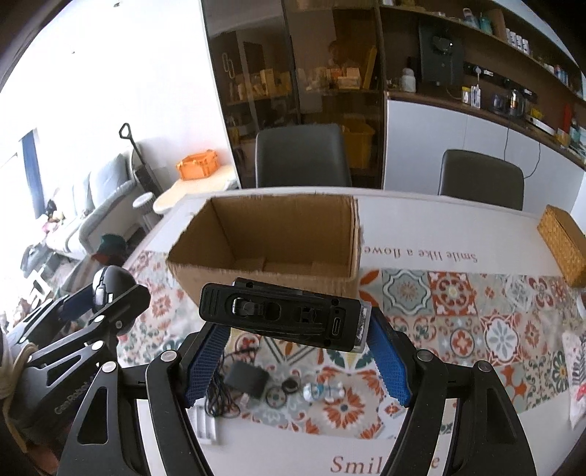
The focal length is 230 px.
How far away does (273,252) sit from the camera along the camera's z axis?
16.13 inches

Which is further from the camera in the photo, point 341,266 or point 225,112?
point 225,112

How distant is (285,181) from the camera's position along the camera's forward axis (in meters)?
0.922

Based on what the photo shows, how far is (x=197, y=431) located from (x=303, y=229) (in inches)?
13.64

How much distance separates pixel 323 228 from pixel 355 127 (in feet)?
3.116

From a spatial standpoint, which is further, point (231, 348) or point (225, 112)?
point (225, 112)

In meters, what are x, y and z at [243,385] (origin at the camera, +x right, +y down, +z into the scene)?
(-0.068, 0.170, 0.246)

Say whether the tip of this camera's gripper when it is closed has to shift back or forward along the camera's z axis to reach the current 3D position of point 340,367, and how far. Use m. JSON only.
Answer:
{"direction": "forward", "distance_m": 0.149}

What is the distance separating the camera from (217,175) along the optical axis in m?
1.472

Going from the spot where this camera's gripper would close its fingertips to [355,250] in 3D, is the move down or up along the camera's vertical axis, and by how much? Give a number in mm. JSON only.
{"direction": "up", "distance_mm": 38}

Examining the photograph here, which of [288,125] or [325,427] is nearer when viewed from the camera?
[325,427]

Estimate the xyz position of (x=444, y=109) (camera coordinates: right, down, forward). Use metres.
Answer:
(0.634, -0.614, 0.668)

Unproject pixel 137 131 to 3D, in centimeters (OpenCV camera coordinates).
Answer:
(-146.8, -111.4, 147.7)

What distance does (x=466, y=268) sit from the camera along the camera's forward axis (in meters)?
0.359

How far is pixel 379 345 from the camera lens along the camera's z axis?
9.1cm

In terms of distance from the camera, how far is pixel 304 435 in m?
0.213

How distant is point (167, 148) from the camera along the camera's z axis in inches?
61.99

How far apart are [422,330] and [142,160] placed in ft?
7.033

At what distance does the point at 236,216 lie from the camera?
0.367 meters

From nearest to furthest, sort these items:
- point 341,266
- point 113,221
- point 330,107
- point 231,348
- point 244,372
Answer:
point 244,372, point 231,348, point 341,266, point 330,107, point 113,221

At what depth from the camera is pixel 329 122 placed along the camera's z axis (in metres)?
1.023

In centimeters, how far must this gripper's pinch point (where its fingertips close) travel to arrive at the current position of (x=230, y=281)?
13.7

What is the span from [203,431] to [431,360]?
0.305 meters

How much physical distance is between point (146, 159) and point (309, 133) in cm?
175.1

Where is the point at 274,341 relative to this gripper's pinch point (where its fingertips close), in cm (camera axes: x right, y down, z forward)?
(-3.4, 9.7, 19.1)

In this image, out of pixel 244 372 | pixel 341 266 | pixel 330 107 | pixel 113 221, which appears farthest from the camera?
pixel 113 221

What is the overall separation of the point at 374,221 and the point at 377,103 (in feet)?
2.592
